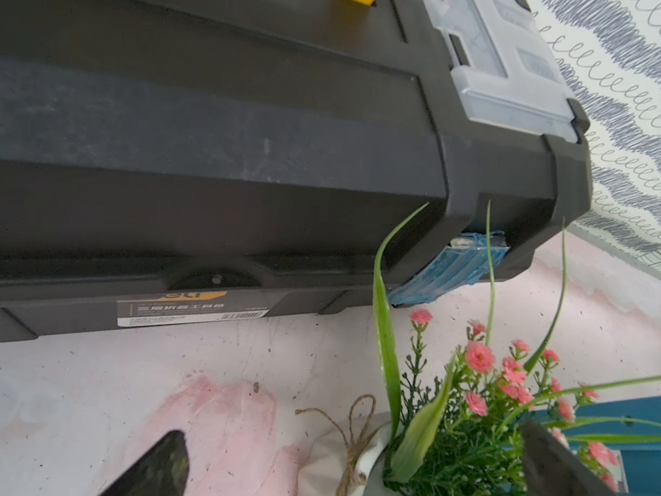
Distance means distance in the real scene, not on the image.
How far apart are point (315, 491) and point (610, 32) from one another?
421 millimetres

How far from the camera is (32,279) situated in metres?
0.132

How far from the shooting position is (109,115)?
98 millimetres

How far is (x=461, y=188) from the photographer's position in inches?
5.71

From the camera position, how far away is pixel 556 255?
43.1 cm

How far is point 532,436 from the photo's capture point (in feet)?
0.292

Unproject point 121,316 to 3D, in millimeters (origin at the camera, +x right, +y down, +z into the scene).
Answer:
(-110, 34, 202)

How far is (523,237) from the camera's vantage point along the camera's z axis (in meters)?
0.185

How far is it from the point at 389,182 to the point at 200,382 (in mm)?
183

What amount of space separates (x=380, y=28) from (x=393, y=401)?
0.517 ft

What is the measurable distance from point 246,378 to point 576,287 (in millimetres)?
395

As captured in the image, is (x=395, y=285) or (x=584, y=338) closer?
(x=395, y=285)

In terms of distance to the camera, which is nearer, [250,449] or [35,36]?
[35,36]

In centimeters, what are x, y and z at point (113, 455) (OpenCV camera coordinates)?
(-12.0, 10.8, 21.2)

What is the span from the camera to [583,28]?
31.4 centimetres

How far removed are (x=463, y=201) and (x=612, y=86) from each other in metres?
0.333

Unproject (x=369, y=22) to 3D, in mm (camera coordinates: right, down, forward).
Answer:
(17, -89, 151)

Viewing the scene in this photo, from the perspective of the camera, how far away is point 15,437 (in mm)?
202

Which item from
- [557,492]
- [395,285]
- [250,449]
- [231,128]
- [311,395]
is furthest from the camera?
[311,395]

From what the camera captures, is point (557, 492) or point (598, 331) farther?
point (598, 331)

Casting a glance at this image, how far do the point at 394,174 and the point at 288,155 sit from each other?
4.0 centimetres

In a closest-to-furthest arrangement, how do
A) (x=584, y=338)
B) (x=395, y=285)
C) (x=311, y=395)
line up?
(x=395, y=285) → (x=311, y=395) → (x=584, y=338)

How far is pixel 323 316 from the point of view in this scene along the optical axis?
28.8cm
